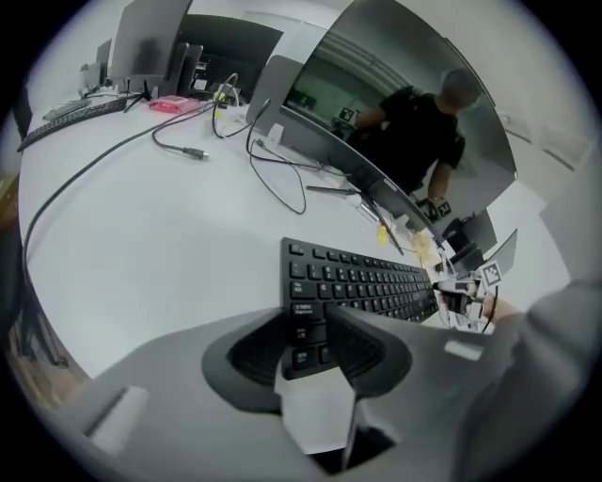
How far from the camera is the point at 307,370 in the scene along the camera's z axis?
0.448 feet

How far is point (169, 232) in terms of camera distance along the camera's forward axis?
0.146 m

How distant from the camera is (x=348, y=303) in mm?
203

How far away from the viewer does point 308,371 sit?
13.7 cm
